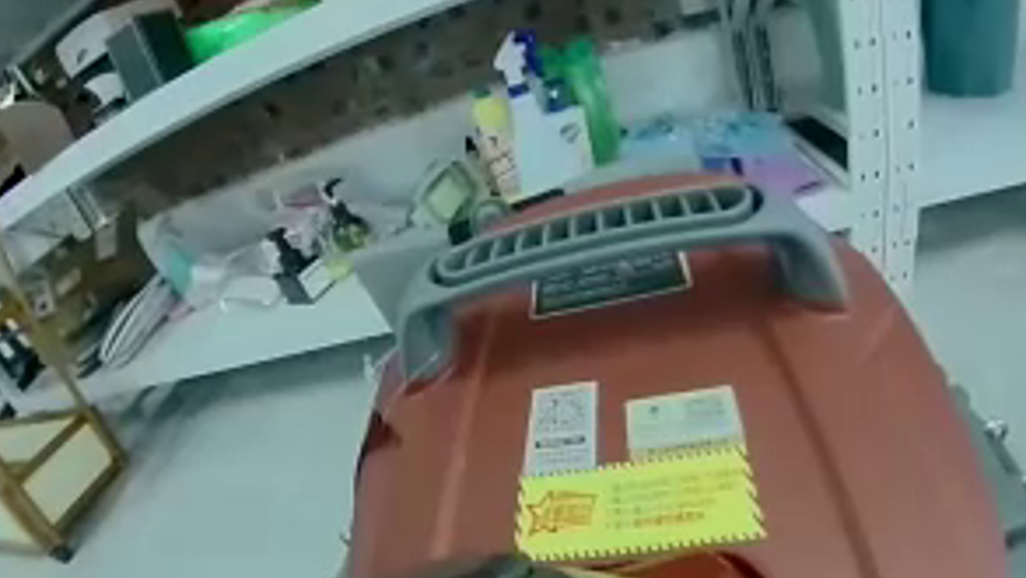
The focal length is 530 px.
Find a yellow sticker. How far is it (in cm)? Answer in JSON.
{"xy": [670, 506], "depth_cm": 12.9}
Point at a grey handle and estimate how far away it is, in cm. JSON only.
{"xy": [684, 218], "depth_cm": 15.0}
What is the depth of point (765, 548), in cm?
11.3
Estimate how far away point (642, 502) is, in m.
0.13
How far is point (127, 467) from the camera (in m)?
1.03
